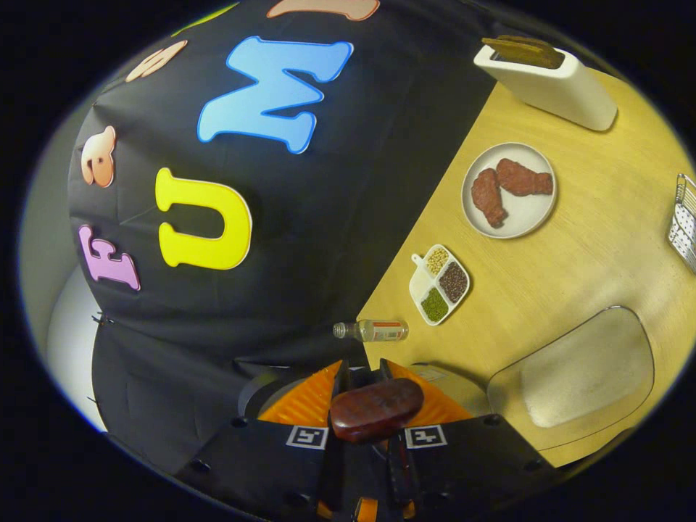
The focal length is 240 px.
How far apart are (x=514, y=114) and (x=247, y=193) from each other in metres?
0.704

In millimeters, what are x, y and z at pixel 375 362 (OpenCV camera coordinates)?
(91, 393, 723)

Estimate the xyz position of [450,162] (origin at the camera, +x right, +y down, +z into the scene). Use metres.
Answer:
(0.294, -0.329, 0.581)

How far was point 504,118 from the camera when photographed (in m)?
0.348

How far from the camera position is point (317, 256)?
2.381 ft

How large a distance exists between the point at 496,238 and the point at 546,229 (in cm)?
10.2

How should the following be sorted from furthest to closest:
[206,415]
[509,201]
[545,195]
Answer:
[206,415], [509,201], [545,195]

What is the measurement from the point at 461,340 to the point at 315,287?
525mm

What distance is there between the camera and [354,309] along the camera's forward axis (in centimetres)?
91.3

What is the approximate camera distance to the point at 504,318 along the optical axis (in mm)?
336

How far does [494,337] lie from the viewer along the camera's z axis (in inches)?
13.62

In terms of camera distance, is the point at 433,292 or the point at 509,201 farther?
the point at 433,292

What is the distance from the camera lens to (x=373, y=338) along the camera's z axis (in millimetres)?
558

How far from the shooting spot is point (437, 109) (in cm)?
47.1

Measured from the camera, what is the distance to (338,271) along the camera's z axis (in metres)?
0.776

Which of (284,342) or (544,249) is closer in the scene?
(544,249)

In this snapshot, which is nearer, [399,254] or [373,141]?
[373,141]

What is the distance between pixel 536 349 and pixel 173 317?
3.911 ft

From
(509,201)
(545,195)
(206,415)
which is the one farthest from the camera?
(206,415)

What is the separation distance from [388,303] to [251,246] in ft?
1.550

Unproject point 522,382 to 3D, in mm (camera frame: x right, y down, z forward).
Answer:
(282, 226, 251)

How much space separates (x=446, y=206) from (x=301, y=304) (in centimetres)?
61.9

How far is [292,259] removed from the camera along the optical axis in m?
0.718
